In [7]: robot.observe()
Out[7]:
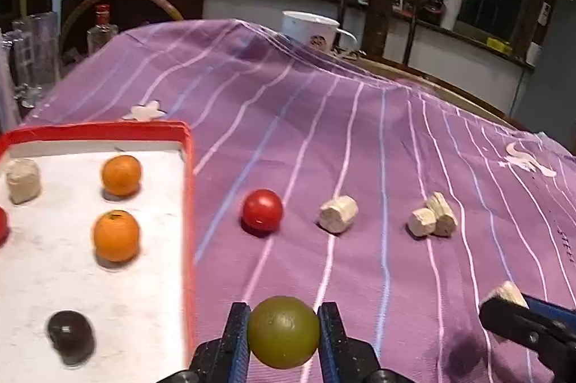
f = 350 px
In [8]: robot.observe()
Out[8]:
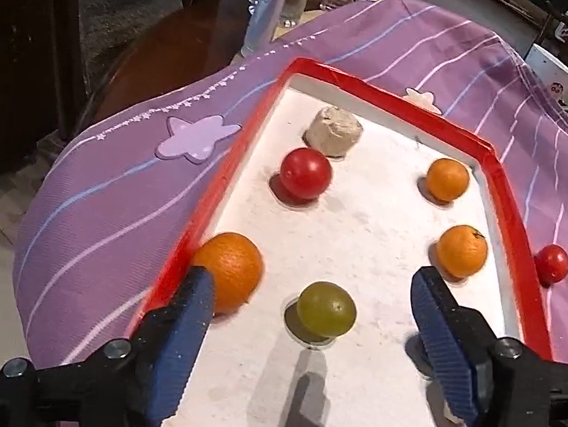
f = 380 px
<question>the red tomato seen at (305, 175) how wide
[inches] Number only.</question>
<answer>1.3</answer>
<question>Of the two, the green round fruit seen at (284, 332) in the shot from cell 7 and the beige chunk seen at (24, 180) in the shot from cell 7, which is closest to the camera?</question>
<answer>green round fruit</answer>
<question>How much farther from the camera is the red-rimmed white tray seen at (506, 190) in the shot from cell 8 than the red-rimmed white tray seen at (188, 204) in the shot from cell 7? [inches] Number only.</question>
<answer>2.2</answer>
